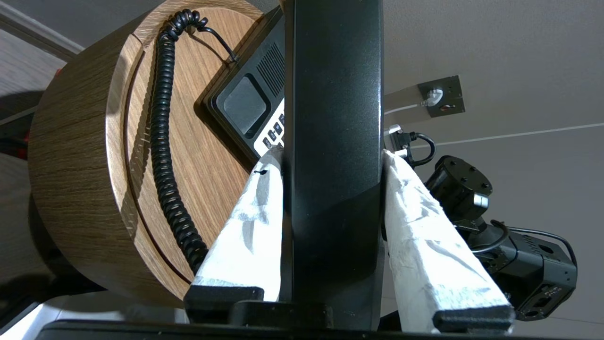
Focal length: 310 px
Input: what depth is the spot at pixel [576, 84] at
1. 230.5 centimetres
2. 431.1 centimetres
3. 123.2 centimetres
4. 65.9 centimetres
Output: 4.
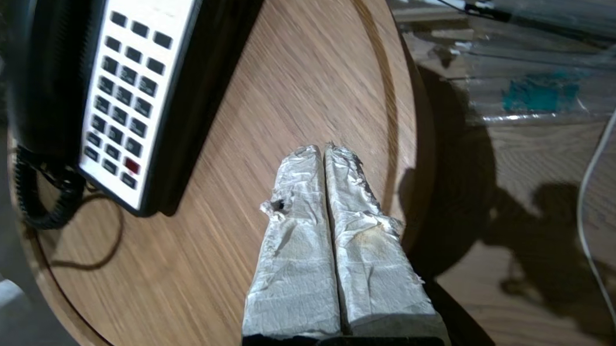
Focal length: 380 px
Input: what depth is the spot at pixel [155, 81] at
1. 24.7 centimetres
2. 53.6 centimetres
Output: 1.
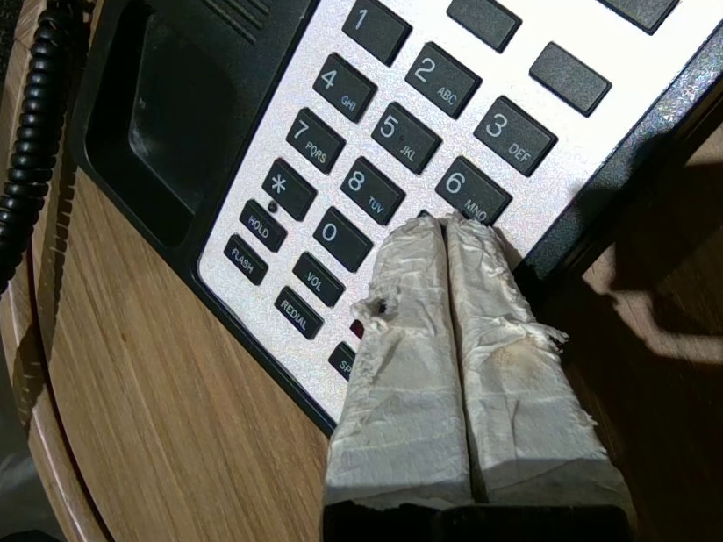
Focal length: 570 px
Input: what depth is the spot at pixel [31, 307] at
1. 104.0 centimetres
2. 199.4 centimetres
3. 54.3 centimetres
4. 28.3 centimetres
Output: 4.
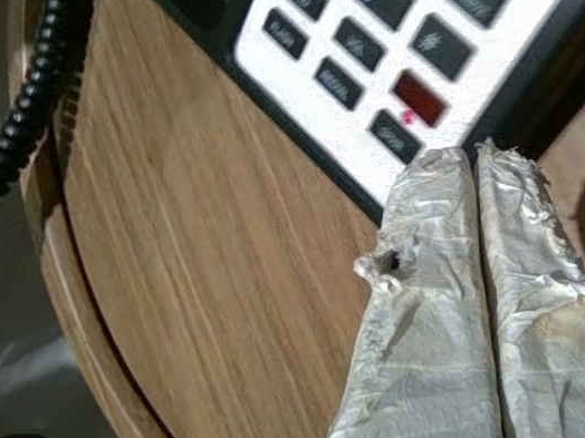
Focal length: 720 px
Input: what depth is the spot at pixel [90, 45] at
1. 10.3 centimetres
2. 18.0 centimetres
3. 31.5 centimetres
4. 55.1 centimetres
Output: 3.
